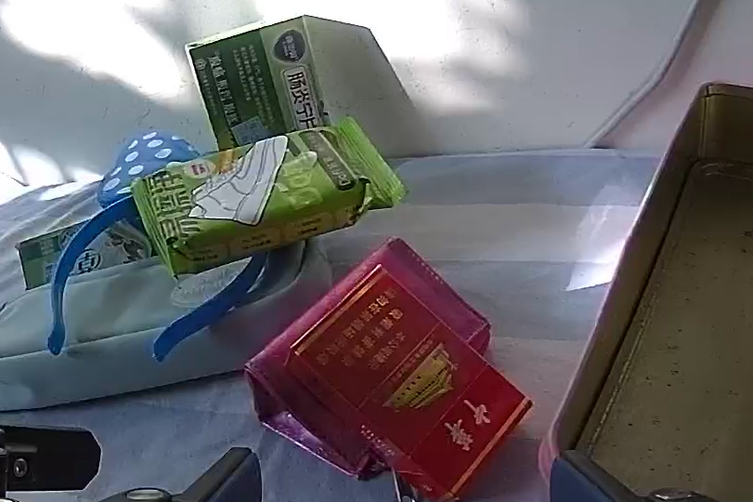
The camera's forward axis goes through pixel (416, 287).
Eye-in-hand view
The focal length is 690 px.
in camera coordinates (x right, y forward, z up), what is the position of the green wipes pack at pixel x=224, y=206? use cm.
(-9.5, 33.7, 4.5)
